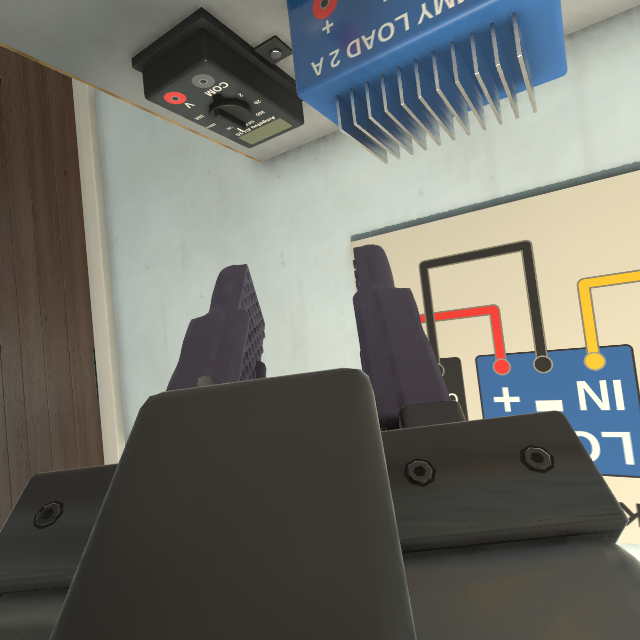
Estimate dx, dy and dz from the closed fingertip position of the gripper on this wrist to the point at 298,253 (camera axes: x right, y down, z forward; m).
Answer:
(-0.022, -0.070, 0.373)

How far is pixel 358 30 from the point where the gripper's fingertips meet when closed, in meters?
0.17

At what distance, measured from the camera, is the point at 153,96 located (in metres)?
0.33

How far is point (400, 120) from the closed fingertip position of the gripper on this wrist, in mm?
160

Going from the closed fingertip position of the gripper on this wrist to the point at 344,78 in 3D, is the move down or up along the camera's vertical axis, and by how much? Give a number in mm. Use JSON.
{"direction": "up", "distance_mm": 126}

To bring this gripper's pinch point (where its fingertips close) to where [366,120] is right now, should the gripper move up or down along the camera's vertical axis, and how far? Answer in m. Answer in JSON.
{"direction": "up", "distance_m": 0.113}

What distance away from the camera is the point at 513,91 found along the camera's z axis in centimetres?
25.7

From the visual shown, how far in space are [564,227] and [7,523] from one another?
1.367 feet

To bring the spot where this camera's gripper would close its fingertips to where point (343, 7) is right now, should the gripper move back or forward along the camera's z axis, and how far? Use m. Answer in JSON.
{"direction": "forward", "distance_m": 0.083}

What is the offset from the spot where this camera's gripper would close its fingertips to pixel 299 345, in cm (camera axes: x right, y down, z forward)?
(-2.0, 4.3, 37.4)

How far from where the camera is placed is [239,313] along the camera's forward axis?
127 mm

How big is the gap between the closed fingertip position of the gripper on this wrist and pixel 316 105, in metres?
0.17

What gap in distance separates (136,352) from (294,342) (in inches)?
12.63

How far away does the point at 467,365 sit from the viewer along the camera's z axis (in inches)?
16.46

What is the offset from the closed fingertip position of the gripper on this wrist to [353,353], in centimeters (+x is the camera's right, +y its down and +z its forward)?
(4.3, 5.0, 33.4)

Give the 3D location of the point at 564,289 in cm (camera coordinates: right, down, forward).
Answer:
(21.3, -2.7, 37.3)

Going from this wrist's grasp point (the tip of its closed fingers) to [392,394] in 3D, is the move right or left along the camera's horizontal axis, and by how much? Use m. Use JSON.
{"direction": "right", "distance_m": 0.021}

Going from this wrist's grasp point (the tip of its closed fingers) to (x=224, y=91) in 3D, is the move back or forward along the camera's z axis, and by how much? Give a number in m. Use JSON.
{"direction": "forward", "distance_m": 0.180}

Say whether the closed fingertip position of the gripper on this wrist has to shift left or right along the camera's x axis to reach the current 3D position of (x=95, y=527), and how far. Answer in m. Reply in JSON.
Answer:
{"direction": "left", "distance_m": 0.018}
